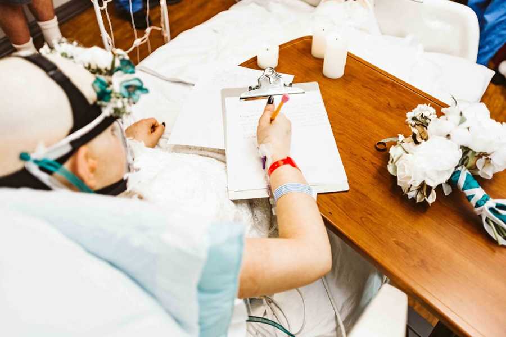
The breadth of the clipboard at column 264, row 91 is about 234 millimeters.
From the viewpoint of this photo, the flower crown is 727 millimeters away.
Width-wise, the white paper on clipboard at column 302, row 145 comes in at 228 millimeters.
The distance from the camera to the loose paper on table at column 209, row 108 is 1076 millimeters.
